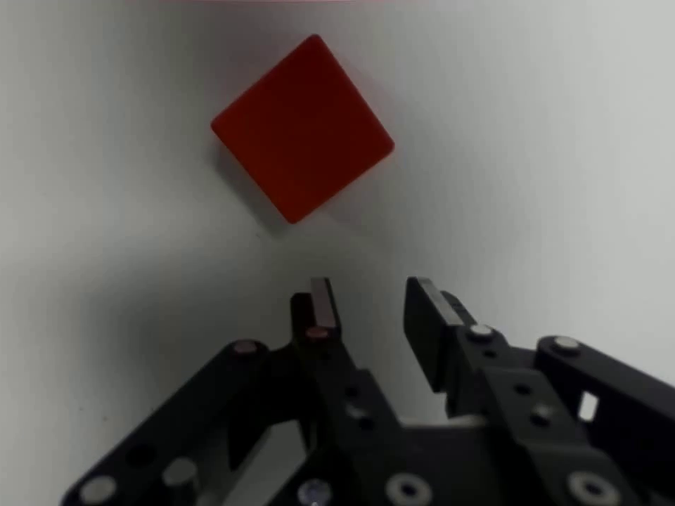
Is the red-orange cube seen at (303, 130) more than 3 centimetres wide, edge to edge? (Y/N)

Y.

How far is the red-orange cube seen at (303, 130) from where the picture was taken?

17.4 centimetres.

